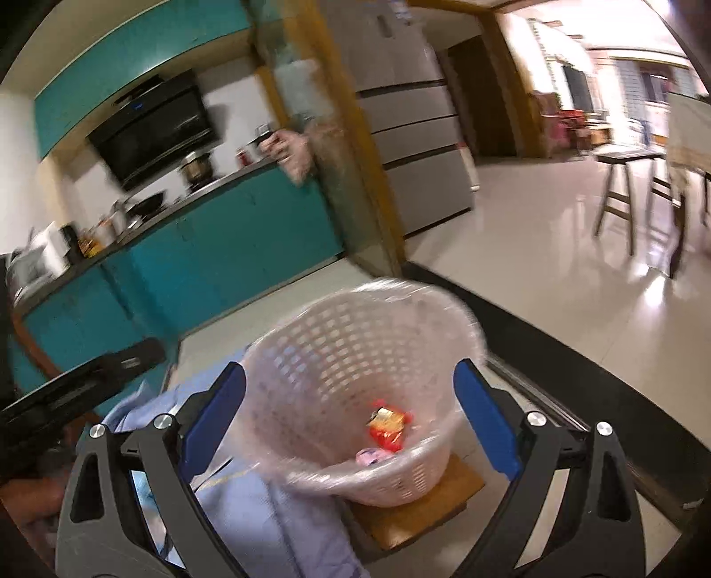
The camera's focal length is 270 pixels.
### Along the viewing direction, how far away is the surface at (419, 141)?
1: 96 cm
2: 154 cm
2

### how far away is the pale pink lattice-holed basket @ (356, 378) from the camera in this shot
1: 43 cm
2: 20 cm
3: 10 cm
1

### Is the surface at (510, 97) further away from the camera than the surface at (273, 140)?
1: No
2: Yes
2

